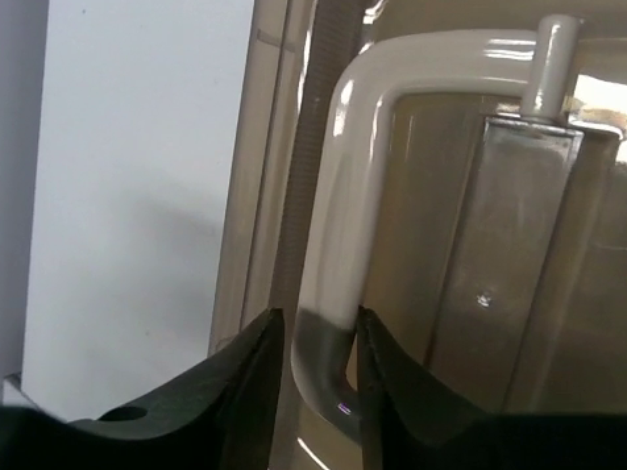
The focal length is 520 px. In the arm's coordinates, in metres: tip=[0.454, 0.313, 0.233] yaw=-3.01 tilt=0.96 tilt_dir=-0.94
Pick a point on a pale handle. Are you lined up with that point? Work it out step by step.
Pale handle: pixel (354, 163)
Going straight down, the gripper lands at: (319, 320)
Error right in the picture ≈ 0.014 m
Error up in the picture ≈ 0.044 m
Picture right, in the arm's axes = (cos(yaw), sin(yaw)) = (cos(-3.01), sin(-3.01)) = (-0.991, -0.131)
Picture up, in the arm's axes = (-sin(yaw), cos(yaw)) = (0.131, -0.991)
Move = error right * picture right + error up * picture up = 0.014 * (-0.991, -0.131) + 0.044 * (0.131, -0.991) = (-0.008, -0.045) m
Goal = tip + move = (0.454, 0.313) + (-0.008, -0.045) = (0.446, 0.268) m
Distance to move = sqrt((-0.008)^2 + (-0.045)^2) = 0.046 m
Lined up (within 0.02 m)? 0.046 >= 0.02, so no
